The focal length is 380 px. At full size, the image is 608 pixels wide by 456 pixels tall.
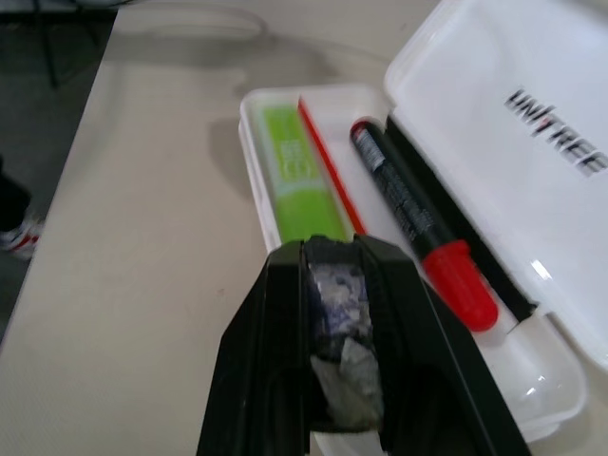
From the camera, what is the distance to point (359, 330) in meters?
0.067

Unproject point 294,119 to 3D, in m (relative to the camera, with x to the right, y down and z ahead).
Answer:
(-0.003, -0.062, 0.212)

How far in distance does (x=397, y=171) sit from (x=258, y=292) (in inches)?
5.31

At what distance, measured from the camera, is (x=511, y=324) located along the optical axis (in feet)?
0.497

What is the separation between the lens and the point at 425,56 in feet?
0.708

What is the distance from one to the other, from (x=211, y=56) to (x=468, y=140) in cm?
21.2

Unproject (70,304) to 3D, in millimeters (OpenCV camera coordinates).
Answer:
(-95, 31, 153)

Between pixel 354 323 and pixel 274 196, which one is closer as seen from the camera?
pixel 354 323

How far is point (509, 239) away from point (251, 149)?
13.3cm

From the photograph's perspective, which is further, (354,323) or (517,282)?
(517,282)

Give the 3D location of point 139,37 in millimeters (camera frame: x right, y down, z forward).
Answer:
(-135, -160, 311)

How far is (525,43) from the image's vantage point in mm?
165

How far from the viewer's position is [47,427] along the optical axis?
0.124 metres

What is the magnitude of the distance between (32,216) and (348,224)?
0.990 meters

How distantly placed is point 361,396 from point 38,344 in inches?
5.41

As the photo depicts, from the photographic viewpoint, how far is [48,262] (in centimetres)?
16.4

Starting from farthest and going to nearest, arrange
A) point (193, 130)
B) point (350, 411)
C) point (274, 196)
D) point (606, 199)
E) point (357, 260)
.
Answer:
point (193, 130) → point (274, 196) → point (606, 199) → point (357, 260) → point (350, 411)

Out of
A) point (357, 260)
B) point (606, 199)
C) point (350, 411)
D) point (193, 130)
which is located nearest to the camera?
point (350, 411)

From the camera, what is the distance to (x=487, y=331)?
5.97 inches

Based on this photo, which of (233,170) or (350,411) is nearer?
(350,411)

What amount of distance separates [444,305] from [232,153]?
0.177 metres

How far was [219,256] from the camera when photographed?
6.81 inches

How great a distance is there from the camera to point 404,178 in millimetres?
182
